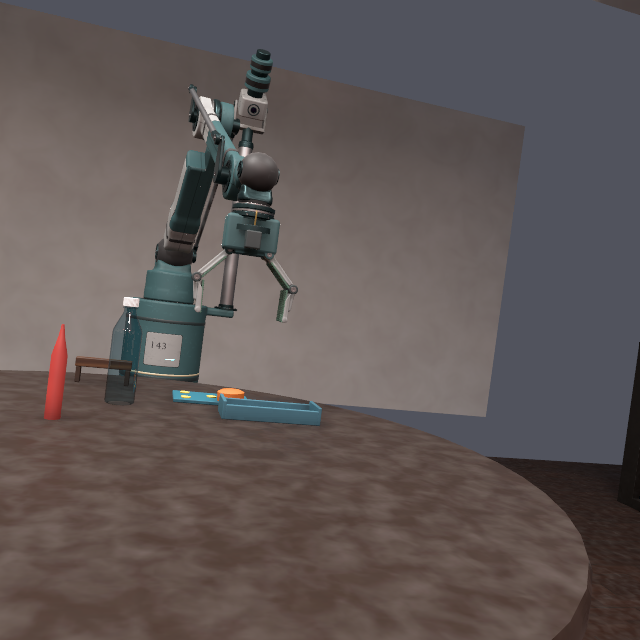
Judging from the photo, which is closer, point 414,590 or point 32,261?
point 414,590

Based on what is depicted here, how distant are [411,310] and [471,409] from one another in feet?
4.410

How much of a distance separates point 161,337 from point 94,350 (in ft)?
12.377

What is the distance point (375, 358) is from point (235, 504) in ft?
18.474

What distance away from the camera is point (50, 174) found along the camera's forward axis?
5.312 m

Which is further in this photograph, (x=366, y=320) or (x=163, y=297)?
(x=366, y=320)

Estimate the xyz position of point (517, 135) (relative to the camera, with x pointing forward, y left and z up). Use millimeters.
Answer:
(6522, -2207, 2062)

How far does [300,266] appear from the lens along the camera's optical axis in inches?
234.75

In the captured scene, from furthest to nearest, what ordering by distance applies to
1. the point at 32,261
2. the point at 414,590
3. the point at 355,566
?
the point at 32,261 → the point at 355,566 → the point at 414,590

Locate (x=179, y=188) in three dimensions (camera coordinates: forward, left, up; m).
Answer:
(1.925, 0.463, 0.434)

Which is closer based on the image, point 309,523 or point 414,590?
point 414,590

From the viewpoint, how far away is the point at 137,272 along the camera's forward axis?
5555 millimetres

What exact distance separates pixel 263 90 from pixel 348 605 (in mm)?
2038

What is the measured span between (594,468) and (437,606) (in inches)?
188.26

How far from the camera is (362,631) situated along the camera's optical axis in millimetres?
422

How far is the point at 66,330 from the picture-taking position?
5.420 meters

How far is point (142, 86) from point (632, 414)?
16.162ft

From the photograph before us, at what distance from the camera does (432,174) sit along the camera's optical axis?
6283 millimetres

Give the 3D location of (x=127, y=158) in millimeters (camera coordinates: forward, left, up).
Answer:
(5475, 1806, 1515)

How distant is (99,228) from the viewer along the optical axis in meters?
5.445

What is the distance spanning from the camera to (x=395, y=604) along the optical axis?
468mm

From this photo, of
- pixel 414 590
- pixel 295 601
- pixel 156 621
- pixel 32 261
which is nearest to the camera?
pixel 156 621

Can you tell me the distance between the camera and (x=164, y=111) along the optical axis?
553.7 centimetres
